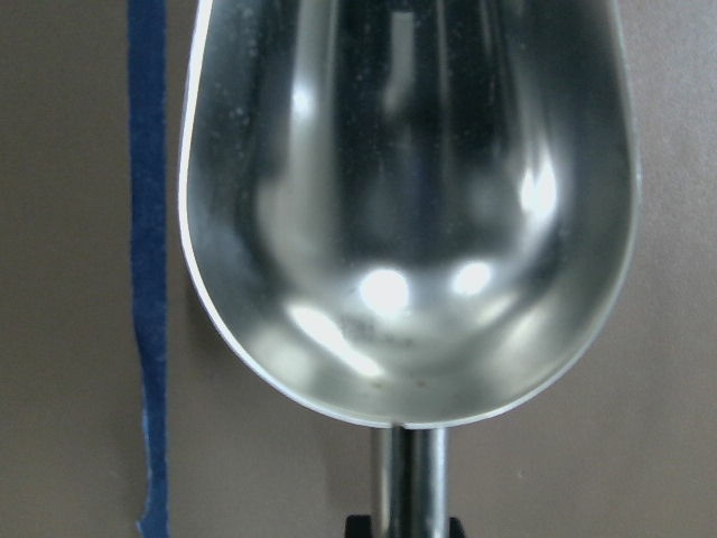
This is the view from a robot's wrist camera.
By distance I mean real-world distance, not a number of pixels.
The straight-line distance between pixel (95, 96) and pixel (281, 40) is 5.5 cm.
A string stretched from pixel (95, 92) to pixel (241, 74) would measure 4.6 cm.
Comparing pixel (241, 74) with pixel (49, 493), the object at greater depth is pixel (49, 493).
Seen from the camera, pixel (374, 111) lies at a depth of 13.4 cm.
